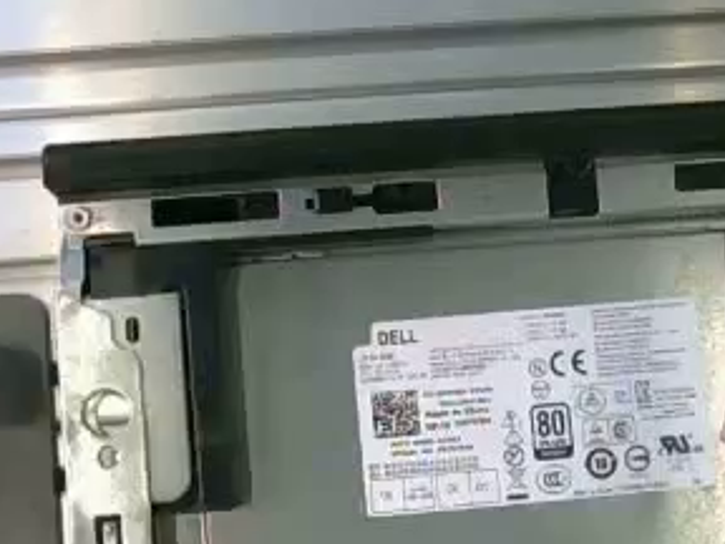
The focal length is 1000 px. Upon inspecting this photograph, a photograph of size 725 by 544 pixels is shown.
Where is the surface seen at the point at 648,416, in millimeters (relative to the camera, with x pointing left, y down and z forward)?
(-63, 32, 219)

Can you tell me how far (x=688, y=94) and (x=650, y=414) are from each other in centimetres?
21.6

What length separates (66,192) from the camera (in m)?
0.21

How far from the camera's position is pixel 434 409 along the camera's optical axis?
0.22 metres

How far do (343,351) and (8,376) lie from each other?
0.576ft

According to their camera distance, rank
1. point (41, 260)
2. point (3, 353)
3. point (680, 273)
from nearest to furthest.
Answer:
point (680, 273) < point (3, 353) < point (41, 260)

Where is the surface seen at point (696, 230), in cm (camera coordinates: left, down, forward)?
(-7.4, -0.9, 22.6)

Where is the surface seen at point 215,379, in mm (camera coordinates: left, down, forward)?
(31, 23, 210)

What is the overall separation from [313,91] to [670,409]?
21.9 centimetres

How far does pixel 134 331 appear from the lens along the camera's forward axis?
205mm

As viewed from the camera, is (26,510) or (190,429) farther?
(26,510)

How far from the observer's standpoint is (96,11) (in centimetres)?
39.6

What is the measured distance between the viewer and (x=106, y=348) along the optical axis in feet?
0.67

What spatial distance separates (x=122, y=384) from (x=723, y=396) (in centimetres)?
13.1

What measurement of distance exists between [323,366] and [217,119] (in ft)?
0.64

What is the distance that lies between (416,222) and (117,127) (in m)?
0.21

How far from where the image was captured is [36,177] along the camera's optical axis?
0.38 m

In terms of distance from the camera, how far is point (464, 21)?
40.2cm

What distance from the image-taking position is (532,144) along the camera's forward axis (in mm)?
217

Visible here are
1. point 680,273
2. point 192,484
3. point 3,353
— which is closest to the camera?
point 192,484

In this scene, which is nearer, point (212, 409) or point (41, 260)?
point (212, 409)

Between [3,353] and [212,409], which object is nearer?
[212,409]

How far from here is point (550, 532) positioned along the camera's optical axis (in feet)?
0.70
